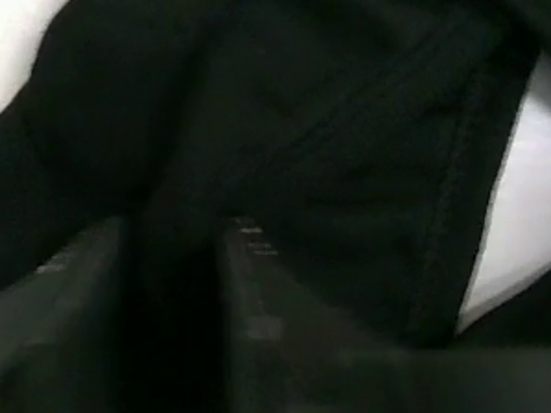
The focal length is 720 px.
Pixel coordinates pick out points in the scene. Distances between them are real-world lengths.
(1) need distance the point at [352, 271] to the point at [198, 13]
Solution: 0.065 meters.
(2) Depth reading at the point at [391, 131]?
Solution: 0.156 meters.
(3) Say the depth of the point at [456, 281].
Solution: 0.168 meters.
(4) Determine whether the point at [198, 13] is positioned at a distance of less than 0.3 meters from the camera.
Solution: Yes.
